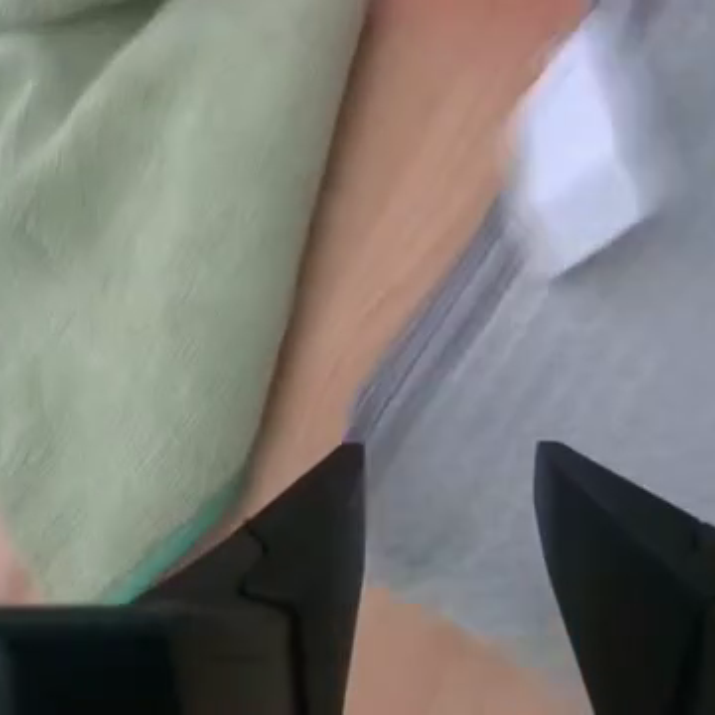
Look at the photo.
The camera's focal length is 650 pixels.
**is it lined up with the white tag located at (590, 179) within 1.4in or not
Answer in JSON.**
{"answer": false}

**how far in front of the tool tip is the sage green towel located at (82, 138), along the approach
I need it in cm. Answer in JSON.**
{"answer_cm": 11.7}

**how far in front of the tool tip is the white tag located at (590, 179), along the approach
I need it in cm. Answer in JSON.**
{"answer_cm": 6.3}

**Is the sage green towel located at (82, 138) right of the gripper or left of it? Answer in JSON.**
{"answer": "left"}

